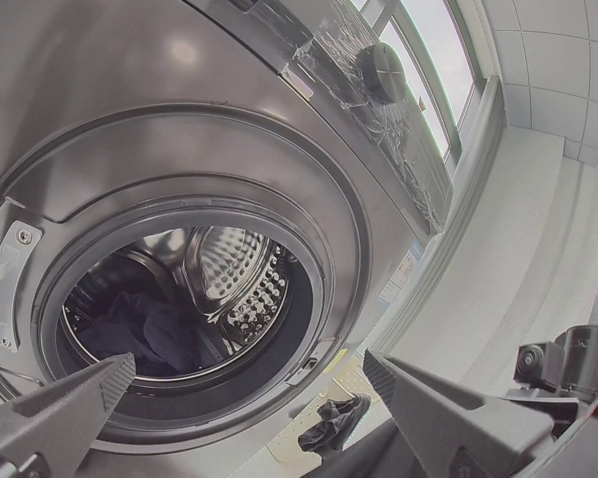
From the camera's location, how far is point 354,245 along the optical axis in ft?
0.96

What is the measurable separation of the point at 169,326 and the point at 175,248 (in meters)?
0.16

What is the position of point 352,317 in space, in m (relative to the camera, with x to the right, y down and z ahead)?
(0.080, 0.115, 0.355)

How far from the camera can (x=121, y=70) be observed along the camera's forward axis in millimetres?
101

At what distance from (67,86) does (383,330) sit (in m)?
2.14

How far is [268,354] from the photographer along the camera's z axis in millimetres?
344

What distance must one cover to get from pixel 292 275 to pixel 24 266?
0.28m

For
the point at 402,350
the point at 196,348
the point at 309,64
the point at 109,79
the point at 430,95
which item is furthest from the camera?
the point at 402,350

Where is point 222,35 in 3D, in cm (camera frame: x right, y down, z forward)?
(-4.3, -13.3, 12.4)

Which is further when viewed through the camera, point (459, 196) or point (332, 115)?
point (459, 196)

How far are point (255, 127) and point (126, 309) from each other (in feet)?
1.25

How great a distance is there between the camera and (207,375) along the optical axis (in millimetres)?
344

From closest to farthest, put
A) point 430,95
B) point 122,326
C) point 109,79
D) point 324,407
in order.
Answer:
1. point 109,79
2. point 122,326
3. point 324,407
4. point 430,95

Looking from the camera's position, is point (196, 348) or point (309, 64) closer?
point (309, 64)

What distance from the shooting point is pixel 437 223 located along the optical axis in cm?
37.2

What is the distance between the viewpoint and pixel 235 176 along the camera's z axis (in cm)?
18.2

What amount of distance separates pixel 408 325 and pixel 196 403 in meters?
2.30

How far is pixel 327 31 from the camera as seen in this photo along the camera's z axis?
6.19 inches

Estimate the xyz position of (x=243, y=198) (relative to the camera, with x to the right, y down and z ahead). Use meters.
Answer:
(-0.044, -0.033, 0.191)

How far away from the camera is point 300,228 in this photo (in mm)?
234

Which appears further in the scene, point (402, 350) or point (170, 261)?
point (402, 350)

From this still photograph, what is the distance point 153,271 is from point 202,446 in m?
0.34

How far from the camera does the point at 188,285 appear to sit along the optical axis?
498mm
